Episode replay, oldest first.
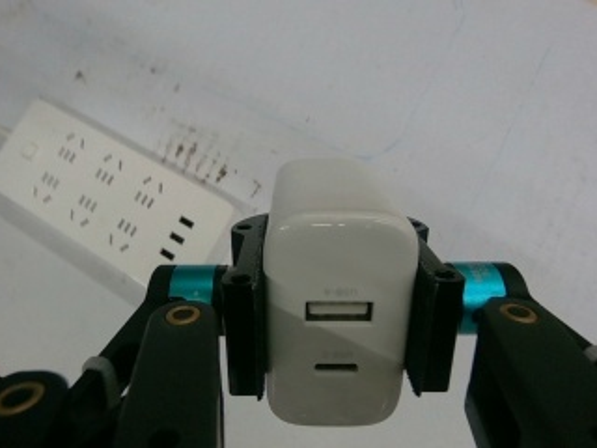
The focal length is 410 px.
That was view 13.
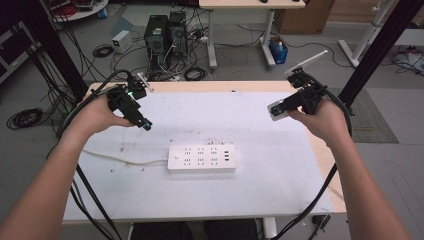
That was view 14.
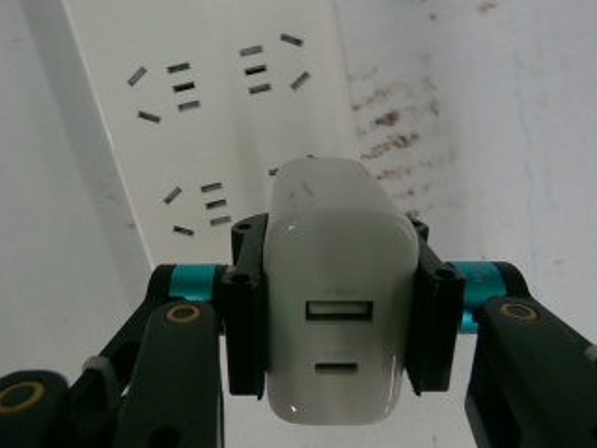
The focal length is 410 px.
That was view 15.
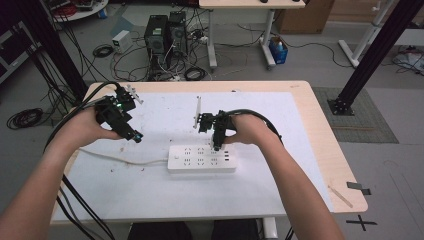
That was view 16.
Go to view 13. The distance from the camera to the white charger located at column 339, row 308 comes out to 0.085 meters.
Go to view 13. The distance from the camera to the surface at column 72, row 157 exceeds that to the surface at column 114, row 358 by 0.257 meters.
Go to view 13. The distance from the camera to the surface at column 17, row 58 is 0.390 meters.
